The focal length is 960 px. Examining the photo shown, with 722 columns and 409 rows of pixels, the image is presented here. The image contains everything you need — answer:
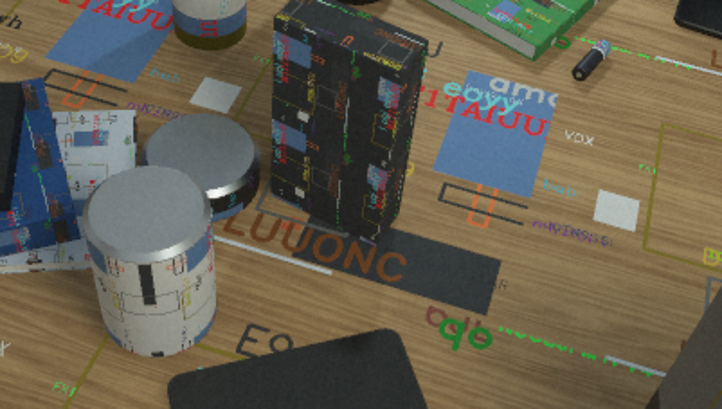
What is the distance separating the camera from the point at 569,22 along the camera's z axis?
2.867 feet

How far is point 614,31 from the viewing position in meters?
0.89

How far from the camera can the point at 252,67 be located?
815 mm

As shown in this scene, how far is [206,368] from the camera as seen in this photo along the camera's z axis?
0.62 metres

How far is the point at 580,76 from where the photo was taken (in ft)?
2.73

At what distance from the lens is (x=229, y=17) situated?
80.4cm

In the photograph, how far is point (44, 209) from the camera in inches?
25.59
